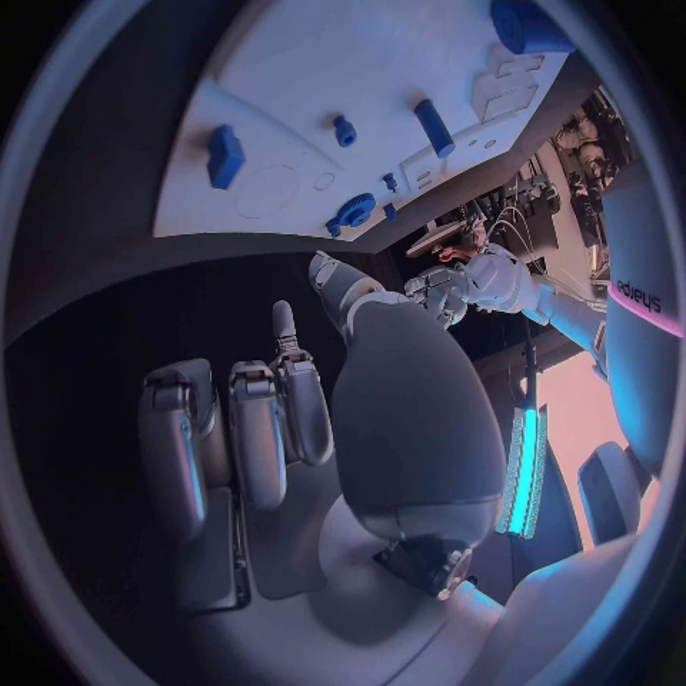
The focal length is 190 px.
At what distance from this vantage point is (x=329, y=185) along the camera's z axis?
0.601 feet

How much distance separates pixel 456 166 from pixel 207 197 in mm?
346

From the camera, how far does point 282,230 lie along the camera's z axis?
22.8 cm

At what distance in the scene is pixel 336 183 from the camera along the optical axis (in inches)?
7.34

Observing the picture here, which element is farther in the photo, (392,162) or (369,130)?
(392,162)

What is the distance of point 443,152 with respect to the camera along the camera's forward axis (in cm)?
10.4

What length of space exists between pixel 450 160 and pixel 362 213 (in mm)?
153

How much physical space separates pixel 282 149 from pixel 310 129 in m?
0.031

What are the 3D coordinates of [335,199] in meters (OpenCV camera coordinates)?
(-0.004, -0.145, 0.217)

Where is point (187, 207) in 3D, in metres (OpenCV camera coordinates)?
(-0.115, -0.083, 0.106)

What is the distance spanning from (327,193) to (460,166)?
0.241 meters

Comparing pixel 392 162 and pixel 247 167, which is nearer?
pixel 247 167

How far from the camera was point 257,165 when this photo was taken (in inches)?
4.43

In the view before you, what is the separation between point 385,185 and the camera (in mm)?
236

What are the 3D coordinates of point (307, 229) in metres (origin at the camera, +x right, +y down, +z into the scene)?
(-0.044, -0.134, 0.262)

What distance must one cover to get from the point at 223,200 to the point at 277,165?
1.98 inches

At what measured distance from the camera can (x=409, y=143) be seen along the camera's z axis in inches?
6.22

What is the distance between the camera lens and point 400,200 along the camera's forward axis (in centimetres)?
31.5

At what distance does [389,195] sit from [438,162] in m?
0.090

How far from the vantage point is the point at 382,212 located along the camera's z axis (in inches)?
13.13
